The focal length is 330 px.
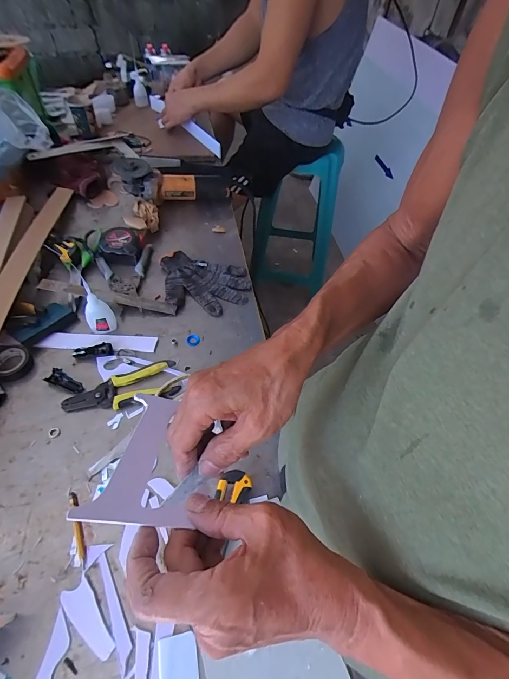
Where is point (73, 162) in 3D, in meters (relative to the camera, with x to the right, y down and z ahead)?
(-0.473, -0.462, 0.874)

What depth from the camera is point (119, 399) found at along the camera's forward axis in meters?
0.512

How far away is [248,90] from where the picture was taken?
878 mm

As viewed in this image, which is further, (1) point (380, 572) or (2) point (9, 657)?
(2) point (9, 657)

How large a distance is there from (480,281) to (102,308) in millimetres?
542

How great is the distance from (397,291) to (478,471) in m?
0.191

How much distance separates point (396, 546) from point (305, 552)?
0.235ft

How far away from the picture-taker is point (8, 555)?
398 mm

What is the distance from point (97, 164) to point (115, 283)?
0.444m

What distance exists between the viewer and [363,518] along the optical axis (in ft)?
0.818

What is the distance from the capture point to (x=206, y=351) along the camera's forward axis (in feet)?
1.934

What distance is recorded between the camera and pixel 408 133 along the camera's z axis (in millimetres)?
1573

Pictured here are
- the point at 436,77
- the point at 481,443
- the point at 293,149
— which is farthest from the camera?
the point at 436,77

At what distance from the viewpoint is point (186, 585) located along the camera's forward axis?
187 mm

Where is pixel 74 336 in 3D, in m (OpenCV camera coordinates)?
(-0.311, -0.005, 0.580)

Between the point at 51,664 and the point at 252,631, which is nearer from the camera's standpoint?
the point at 252,631

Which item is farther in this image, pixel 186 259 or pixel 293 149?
pixel 293 149

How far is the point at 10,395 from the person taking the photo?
517mm

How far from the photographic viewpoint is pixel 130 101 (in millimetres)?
1186

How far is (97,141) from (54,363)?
28.55 inches

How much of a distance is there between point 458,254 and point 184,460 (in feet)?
0.779

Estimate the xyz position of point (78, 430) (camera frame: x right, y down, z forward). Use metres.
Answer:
(-0.260, 0.135, 0.495)

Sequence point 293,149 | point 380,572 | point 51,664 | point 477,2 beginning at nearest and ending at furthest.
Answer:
point 380,572 → point 51,664 → point 293,149 → point 477,2
